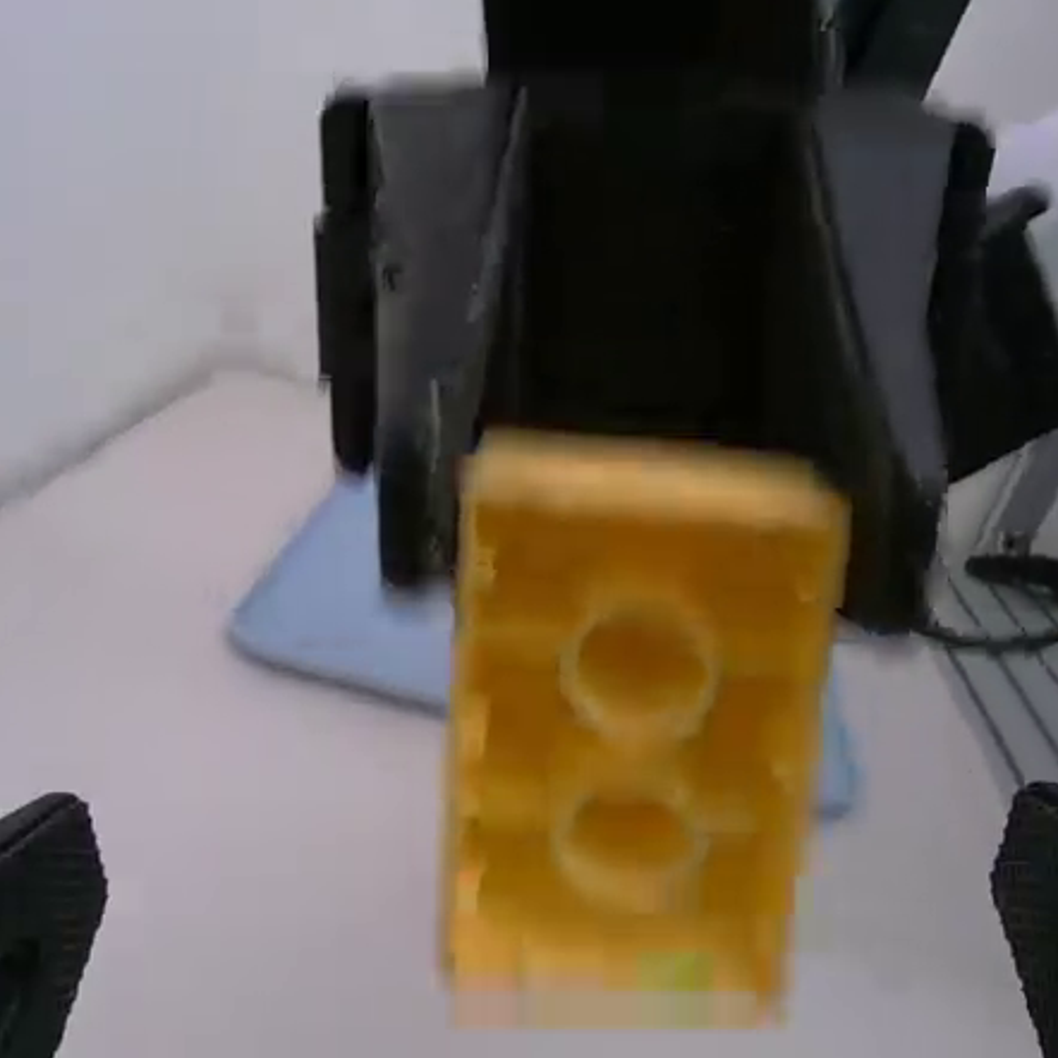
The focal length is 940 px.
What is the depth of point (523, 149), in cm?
11.3
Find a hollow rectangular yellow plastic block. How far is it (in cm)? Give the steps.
Position in the image: (652, 582)
Opposite edges: (451, 724), (817, 747)
Apparent size = √((817 - 451)² + (747 - 724)²) = 367 px
Actual size ≈ 3.1 cm
Distance = focal length × actual size / apparent size = 940 × 3.1 / 367 = 7.9 cm
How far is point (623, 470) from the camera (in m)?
0.076
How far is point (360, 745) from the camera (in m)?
0.486
